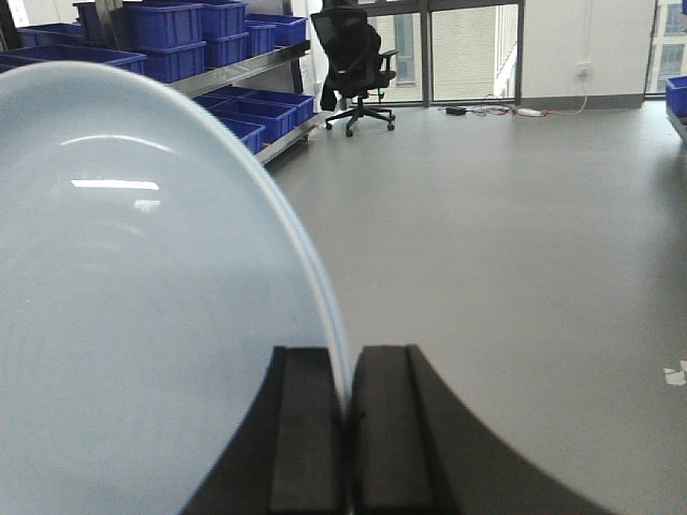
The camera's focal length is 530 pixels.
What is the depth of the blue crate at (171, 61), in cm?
228.6
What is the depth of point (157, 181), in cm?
14.8
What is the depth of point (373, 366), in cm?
10.5
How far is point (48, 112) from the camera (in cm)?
15.4
